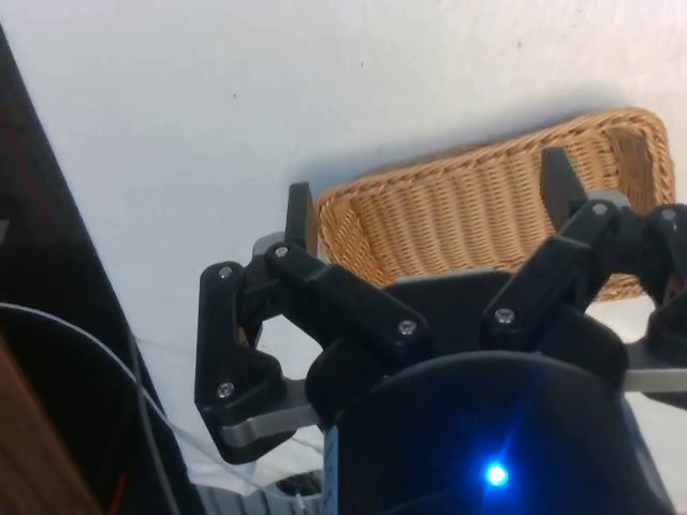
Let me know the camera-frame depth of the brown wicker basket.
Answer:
24.1 inches
